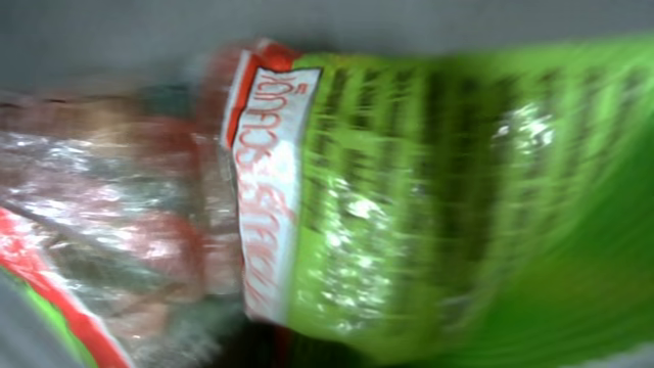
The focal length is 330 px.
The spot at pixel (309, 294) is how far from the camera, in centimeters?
7.4 cm.
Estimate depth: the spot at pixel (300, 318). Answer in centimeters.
7.2 cm.
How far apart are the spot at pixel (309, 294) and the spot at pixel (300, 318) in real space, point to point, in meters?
0.005 m.
